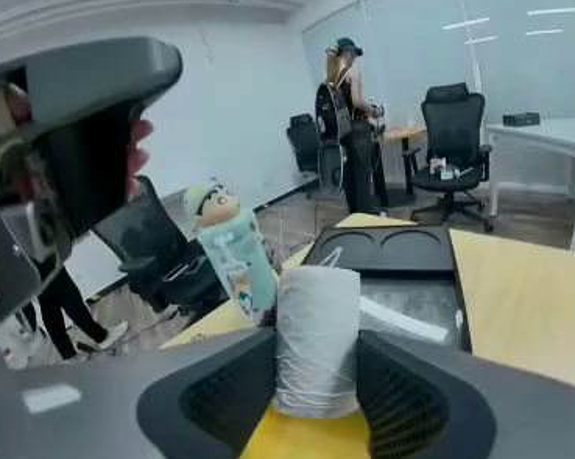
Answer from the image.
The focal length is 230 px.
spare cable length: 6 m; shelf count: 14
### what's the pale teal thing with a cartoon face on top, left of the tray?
it looks like a drink bottle with a cartoon character topper.

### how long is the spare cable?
6 m

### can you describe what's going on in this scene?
a gripper is holding a white cylindrical item over a table in an office-like room. there's a dark tray and a bottle with a character on top nearby, and office chairs further back. someone wearing a cap and a backpack is standing in the background.

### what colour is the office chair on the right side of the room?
black

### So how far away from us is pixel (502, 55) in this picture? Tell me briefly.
Along the camera's viewing axis, pixel (502, 55) is 3.8 ft out.

